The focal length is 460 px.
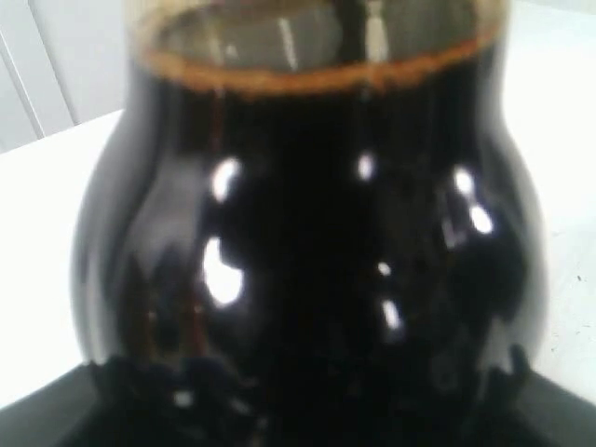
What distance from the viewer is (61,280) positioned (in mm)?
295

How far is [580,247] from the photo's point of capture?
0.953ft

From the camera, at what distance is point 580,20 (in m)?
0.60

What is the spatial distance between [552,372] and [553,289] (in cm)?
5.7

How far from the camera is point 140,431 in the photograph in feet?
0.20

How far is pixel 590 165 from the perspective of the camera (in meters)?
0.36

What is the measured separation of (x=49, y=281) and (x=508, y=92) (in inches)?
16.93

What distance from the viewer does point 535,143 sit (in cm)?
38.3

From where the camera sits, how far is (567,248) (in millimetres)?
290

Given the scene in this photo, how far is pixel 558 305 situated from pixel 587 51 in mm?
396

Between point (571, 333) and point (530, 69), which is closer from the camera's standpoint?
point (571, 333)

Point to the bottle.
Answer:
[306,242]

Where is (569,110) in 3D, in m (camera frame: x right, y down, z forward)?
(0.250, -0.085, 0.424)

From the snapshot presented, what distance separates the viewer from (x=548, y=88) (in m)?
0.46

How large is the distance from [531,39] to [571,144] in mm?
237

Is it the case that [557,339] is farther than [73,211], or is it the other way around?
[73,211]

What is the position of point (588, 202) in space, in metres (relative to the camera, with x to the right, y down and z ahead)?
(0.203, 0.000, 0.323)
